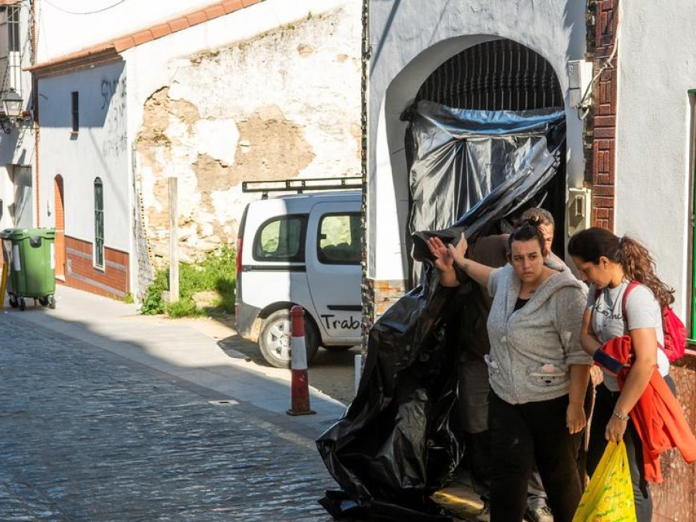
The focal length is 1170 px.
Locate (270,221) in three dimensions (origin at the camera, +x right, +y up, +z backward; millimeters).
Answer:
(-889, 451, -13378)

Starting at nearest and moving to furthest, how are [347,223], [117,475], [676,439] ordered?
[676,439] < [117,475] < [347,223]

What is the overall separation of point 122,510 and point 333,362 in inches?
253

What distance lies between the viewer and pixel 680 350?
17.1ft

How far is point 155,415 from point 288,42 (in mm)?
11675

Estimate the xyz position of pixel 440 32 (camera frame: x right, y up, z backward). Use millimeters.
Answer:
(708, 1753, -8946)

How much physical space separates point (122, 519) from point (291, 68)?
14.5 m

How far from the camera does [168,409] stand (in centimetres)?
1060

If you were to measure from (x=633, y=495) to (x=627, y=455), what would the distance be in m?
0.18

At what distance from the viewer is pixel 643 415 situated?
5045mm

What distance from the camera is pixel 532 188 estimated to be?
7.41 metres

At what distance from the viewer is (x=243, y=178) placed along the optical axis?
20.5 m

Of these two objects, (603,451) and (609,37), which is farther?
(609,37)

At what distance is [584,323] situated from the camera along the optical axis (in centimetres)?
526

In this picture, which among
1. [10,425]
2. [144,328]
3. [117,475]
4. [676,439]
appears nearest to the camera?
[676,439]

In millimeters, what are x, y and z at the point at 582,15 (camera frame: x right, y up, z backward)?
(1454, 1524, -7226)

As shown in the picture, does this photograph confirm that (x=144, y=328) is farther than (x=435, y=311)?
Yes

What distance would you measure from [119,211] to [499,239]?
15.4m

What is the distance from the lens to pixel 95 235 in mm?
22869

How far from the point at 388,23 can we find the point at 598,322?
209 inches

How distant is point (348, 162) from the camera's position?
2105 centimetres

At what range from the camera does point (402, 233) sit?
10152 mm

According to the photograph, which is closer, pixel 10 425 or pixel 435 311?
pixel 435 311
